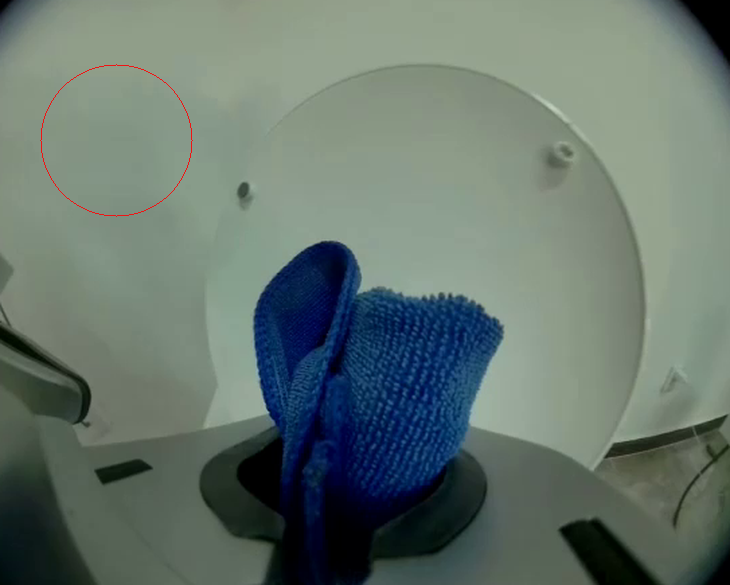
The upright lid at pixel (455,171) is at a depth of 13.9 centimetres.
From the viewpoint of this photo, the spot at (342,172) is 16.7 centimetres away.
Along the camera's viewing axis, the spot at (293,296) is 8.1 centimetres out.
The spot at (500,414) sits 14.0 centimetres from the camera.
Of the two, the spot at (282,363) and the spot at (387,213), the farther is the spot at (387,213).
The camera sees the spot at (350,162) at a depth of 16.4 centimetres.
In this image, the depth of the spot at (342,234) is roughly 17.1 centimetres.
